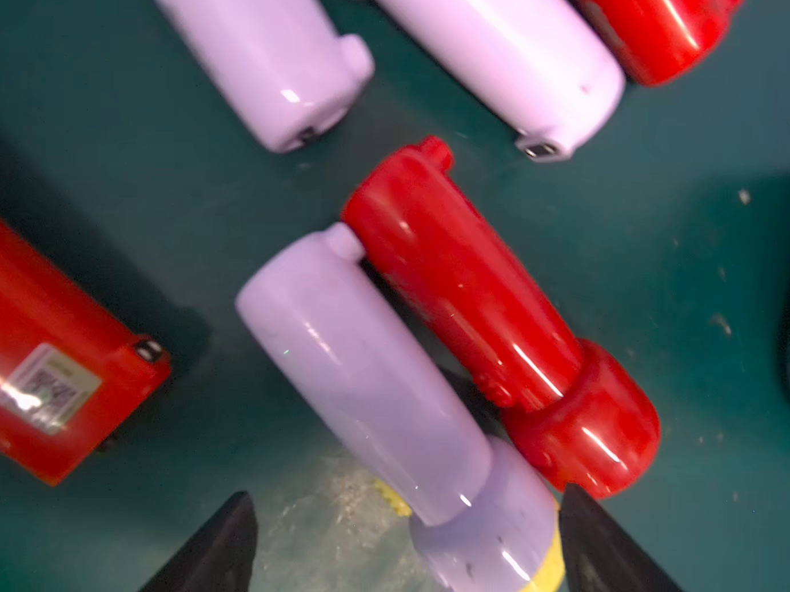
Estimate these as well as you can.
**How far is the lilac flashlight located at <367, 382> laterally from where the fingertips are, in mm?**
10 left

**How far is the red flashlight located at <481, 287> laterally from where the fingertips are, in mm?**
22 right

**In gripper-forward terms, how far away is the lilac flashlight located at <367, 382> from the tips, in mm? Digits only.**
18

**Is the lilac flashlight located at <367, 382> higher or lower than the gripper's aim point in the wrist camera, and by what distance, in mm?**
15 up

**How far in front of the tool tip does the red flashlight located at <481, 287> sit along the gripper's axis, ignoring sideways offset, in mm? Digits only.**
36

